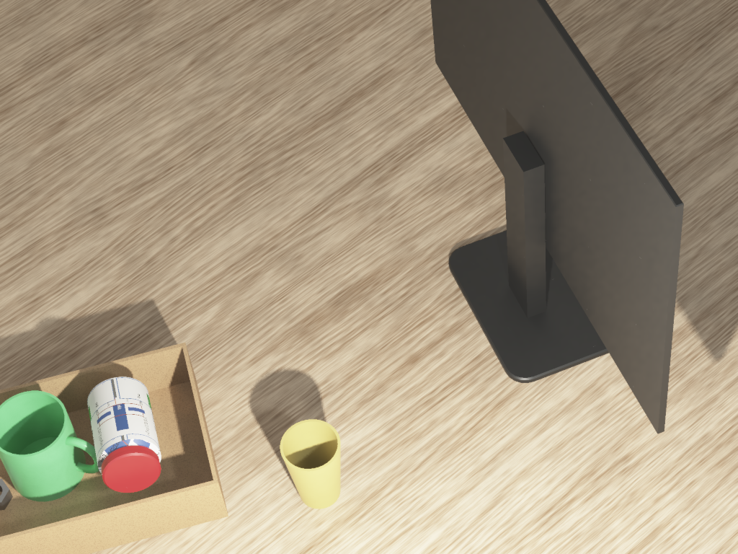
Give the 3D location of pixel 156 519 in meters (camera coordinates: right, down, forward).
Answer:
(-0.239, 0.272, 1.955)

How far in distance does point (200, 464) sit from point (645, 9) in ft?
3.015

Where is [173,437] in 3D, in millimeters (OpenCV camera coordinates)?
(-231, 190, 2058)

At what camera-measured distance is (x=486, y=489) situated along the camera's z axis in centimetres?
198.1

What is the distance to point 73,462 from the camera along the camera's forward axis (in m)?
2.002

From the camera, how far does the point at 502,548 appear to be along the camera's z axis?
1.933m

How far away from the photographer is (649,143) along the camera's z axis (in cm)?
227.5

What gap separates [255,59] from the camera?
2.433 m

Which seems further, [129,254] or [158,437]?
[129,254]

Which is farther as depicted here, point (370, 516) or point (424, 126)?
point (424, 126)

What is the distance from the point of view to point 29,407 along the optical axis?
2.016 m

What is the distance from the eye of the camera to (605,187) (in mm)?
1727

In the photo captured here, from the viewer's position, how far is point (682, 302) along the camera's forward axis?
211.5 cm

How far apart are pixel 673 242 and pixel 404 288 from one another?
0.619 m

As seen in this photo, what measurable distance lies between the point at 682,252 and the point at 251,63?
0.670 metres

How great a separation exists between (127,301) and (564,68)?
724mm

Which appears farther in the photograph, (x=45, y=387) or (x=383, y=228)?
(x=383, y=228)
